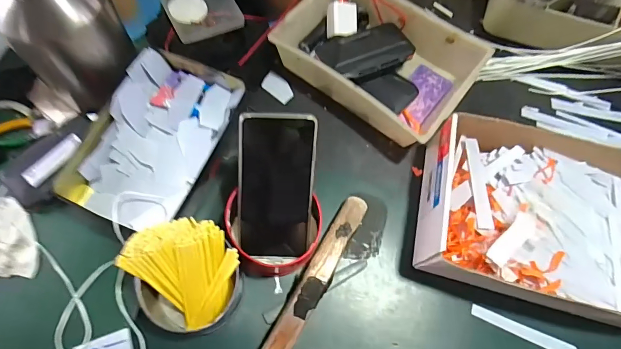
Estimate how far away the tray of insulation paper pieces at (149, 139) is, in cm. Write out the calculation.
Endpoints: (201, 63), (102, 217)
Physical size ≈ 22.1 cm
Apparent size = √((201 − 102)² + (217 − 63)²) = 183 px
Focal length ≈ 370 px
Depth = focal length × physical size / apparent size = 370 × 22.1 / 183 = 44.7 cm
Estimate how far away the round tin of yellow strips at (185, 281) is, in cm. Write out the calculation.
Endpoints: (132, 234), (221, 317)
Physical size ≈ 12.3 cm
Apparent size = √((221 − 132)² + (317 − 234)²) = 122 px
Depth = focal length × physical size / apparent size = 370 × 12.3 / 122 = 37.3 cm
